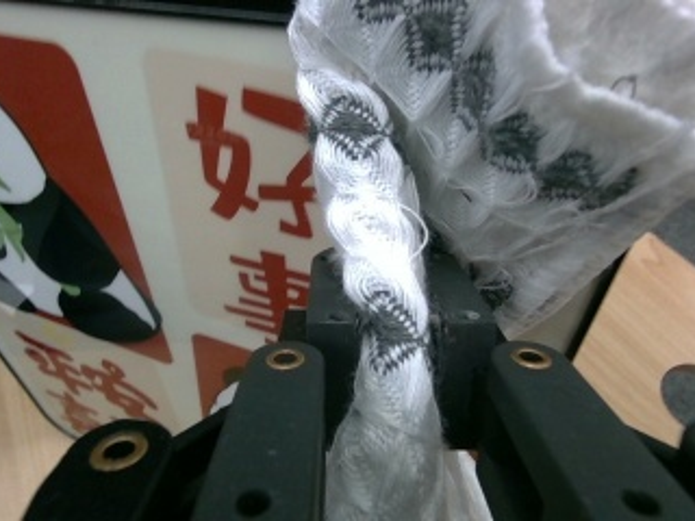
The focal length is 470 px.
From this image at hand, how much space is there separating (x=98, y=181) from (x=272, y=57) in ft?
0.280

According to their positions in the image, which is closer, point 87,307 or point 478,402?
point 478,402

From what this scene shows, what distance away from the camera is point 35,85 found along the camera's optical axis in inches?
5.55

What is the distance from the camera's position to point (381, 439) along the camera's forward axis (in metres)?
0.076

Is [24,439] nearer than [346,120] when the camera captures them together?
No

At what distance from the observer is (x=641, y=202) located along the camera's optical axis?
3.01 inches

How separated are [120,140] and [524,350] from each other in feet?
0.422

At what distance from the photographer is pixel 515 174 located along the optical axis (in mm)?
80

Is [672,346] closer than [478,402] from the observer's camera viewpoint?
No

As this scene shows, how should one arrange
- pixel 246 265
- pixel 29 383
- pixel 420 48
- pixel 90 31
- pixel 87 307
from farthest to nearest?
pixel 29 383 → pixel 87 307 → pixel 246 265 → pixel 90 31 → pixel 420 48

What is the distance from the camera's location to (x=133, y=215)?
16.2 cm

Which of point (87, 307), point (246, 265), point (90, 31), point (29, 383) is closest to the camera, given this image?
point (90, 31)

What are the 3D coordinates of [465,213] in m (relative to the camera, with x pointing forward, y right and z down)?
(0.088, 0.022, -0.009)

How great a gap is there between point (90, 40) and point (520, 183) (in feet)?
0.381

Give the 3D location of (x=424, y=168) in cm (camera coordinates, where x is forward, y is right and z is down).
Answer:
(8.6, 1.4, -1.7)

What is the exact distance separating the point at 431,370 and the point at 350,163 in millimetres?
38

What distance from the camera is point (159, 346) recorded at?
0.693 feet

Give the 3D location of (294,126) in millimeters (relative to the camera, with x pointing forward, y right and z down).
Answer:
(118, -13, -33)

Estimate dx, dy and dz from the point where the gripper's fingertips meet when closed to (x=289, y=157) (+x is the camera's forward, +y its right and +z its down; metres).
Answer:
(0.011, -0.022, -0.036)

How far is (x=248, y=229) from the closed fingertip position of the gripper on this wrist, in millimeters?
54

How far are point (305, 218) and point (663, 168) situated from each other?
8.7 centimetres

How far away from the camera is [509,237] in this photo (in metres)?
0.088

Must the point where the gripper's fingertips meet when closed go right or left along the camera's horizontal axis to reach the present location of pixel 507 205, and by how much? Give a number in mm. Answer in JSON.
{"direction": "right", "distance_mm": 21}

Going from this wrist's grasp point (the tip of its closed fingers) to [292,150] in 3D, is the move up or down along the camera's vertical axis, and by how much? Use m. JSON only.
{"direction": "up", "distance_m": 0.037}

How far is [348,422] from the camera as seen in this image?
0.079 metres

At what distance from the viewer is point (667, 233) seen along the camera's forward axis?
112.3cm
